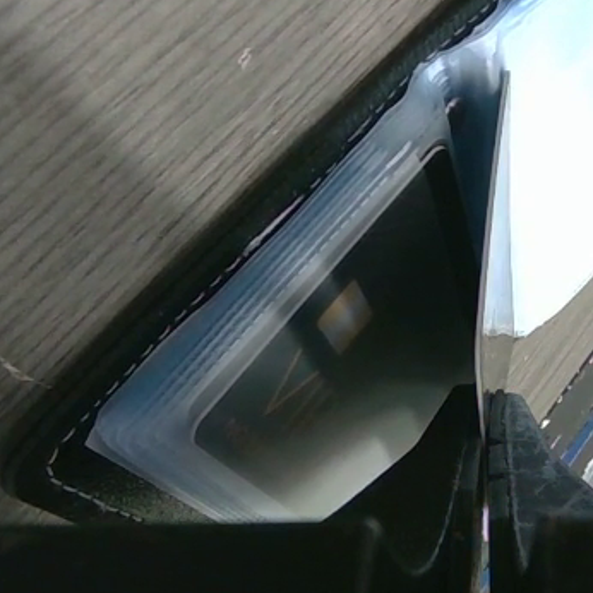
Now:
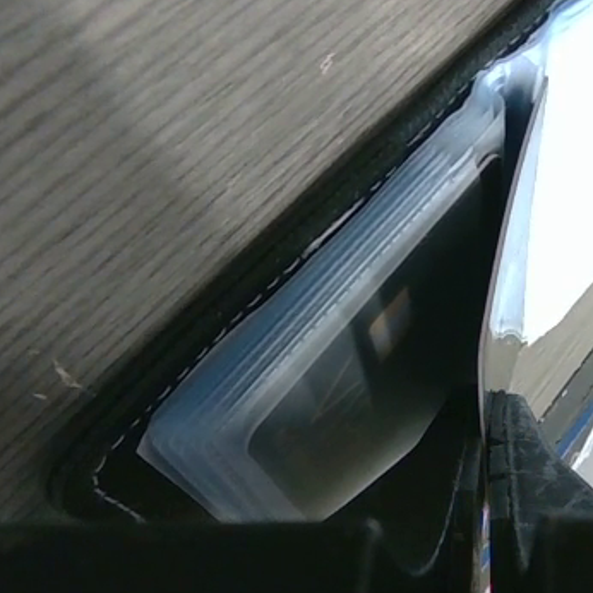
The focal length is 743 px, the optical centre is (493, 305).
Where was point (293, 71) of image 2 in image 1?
[208, 68]
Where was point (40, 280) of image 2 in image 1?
out of view
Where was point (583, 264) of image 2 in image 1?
[582, 232]
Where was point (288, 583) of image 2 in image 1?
on the gripper
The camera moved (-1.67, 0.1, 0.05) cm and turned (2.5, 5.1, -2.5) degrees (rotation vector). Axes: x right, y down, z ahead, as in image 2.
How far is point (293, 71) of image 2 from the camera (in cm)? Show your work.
In image 1: (208, 68)
Lens distortion: small
Corrected for the turn = (208, 68) rotated by (-2.5, -5.1, 2.5) degrees = (144, 81)
Shift in x = 144 − 293 = -149 px
Pixels from centre = 144 − 493 = -349 px
Depth = (focal length × move right − pixels from centre × move ahead) / shift = (743 × (-1.67) − (-349) × 0.05) / (-149) = (-1240.81 − (-17.45)) / (-149) = -1223.36 / (-149) = 8.2 cm
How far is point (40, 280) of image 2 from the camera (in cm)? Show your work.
In image 1: out of view, so can't triangulate
Depth by eye ≈ 6.7 cm
